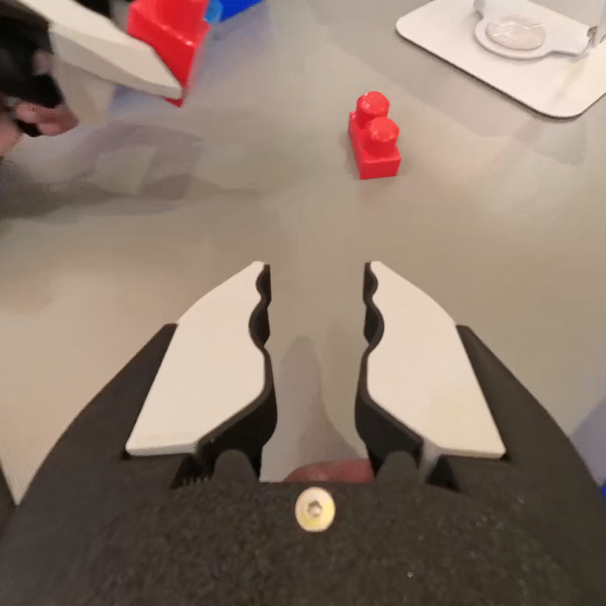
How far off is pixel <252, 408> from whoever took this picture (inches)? 3
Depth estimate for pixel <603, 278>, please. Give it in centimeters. 22
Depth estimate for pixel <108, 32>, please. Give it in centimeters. 16
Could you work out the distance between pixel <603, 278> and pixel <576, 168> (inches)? 4
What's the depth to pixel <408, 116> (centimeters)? 29
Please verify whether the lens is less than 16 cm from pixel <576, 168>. No.
